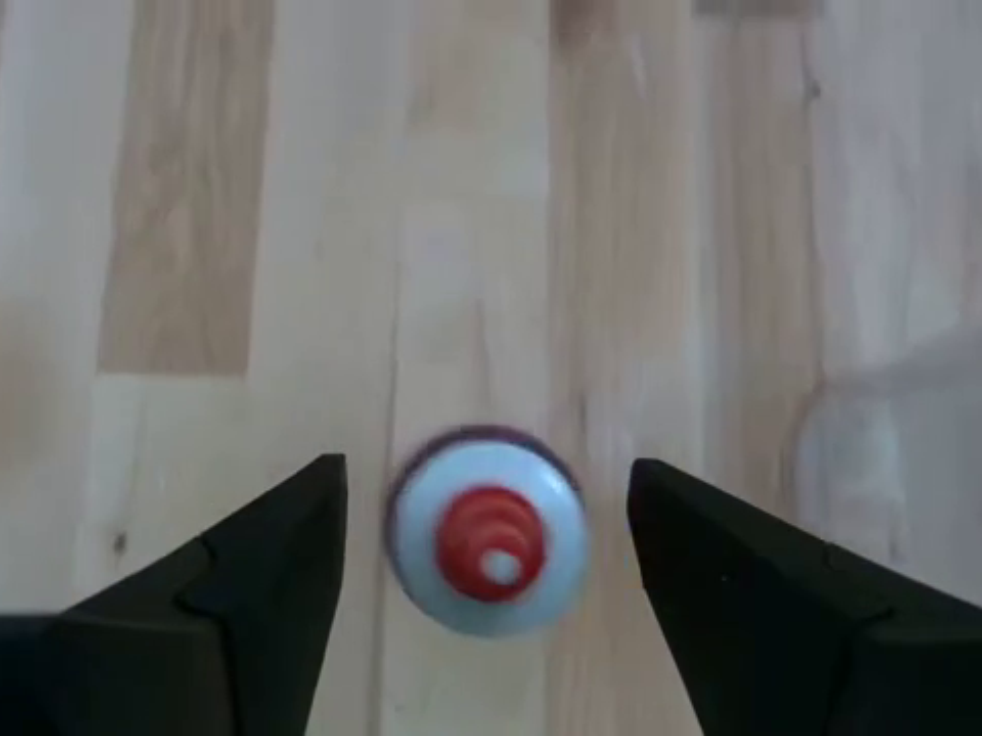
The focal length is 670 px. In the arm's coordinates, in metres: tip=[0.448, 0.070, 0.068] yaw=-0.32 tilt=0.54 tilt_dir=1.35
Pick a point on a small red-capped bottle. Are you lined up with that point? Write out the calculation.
Small red-capped bottle: at (485, 538)
Going straight down, the gripper lands at: (493, 484)
Error right in the image ≈ -0.002 m
Error up in the image ≈ -0.007 m
Image right, in the arm's axes = (cos(yaw), sin(yaw)) = (cos(-0.32), sin(-0.32)) = (0.949, -0.315)
Image up, in the arm's axes = (-sin(yaw), cos(yaw)) = (0.315, 0.949)
Move = error right * image right + error up * image up = -0.002 * (0.949, -0.315) + (-0.007) * (0.315, 0.949) = (-0.004, -0.006) m
Goal = tip + move = (0.448, 0.070) + (-0.004, -0.006) = (0.444, 0.064) m
Length of the move = sqrt((-0.004)^2 + (-0.006)^2) = 0.007 m
Lined up (within 0.02 m)? 0.007 < 0.02, so yes
